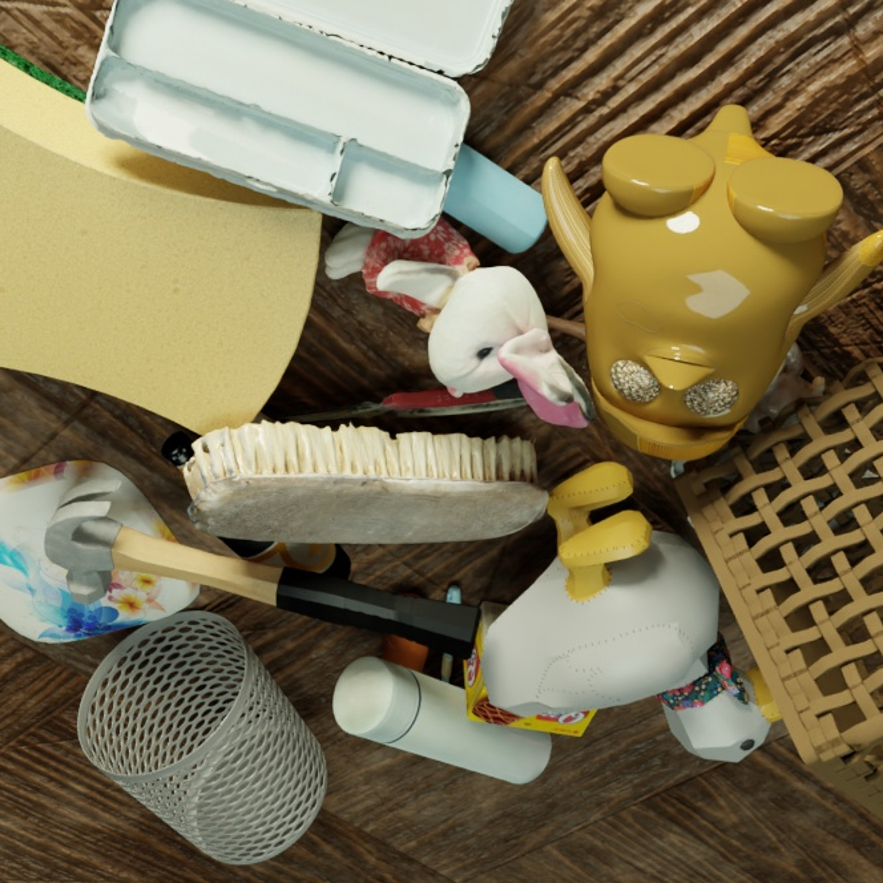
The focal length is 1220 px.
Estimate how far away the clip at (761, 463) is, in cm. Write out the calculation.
Opposite edges: (695, 531), (874, 458)
Actual span parallel to the image plane ≈ 14.5 cm
Span in pixels = √((874 − 695)² + (531 − 458)²) = 193 px
Distance = focal length × actual span / span in pixels = 1220 × 14.5 / 193 = 91.7 cm
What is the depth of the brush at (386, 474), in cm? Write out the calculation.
Opposite edges: (184, 479), (547, 495)
Actual span parallel to the image plane ≈ 25.4 cm
Span in pixels = √((547 − 184)² + (495 − 479)²) = 363 px
Distance = focal length × actual span / span in pixels = 1220 × 25.4 / 363 = 85.4 cm
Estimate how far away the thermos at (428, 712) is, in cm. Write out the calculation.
Opposite edges: (336, 687), (550, 757)
Actual span parallel to the image plane ≈ 19.5 cm
Span in pixels = √((550 − 336)² + (757 − 687)²) = 225 px
Distance = focal length × actual span / span in pixels = 1220 × 19.5 / 225 = 105.7 cm
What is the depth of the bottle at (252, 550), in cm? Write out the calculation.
Opposite edges: (164, 440), (346, 579)
Actual span parallel to the image plane ≈ 17.4 cm
Span in pixels = √((346 − 164)² + (579 − 440)²) = 229 px
Distance = focal length × actual span / span in pixels = 1220 × 17.4 / 229 = 92.7 cm
